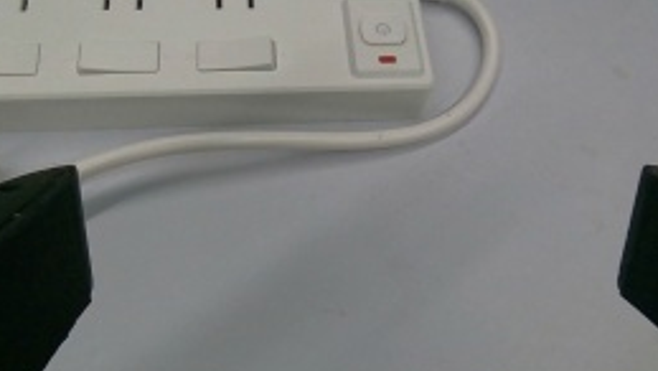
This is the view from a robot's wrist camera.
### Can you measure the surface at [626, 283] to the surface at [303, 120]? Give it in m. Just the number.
0.149

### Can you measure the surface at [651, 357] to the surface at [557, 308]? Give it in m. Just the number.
0.038

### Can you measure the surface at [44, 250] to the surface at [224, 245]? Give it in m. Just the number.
0.128

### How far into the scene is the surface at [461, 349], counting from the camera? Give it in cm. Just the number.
19.9

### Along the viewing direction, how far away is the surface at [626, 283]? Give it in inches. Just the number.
3.7

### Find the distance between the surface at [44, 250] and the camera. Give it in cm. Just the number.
7.7

